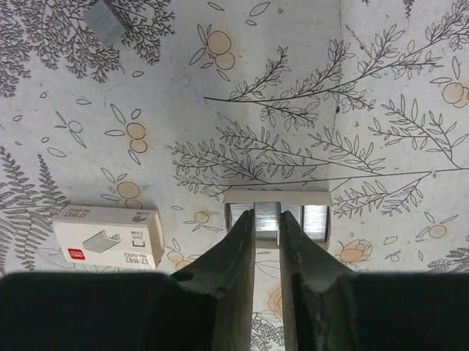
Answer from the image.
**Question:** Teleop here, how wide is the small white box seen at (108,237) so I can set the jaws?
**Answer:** around 3.3 cm

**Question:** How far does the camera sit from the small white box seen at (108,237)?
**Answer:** around 17.1 cm

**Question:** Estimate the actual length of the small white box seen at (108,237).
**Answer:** around 5.7 cm

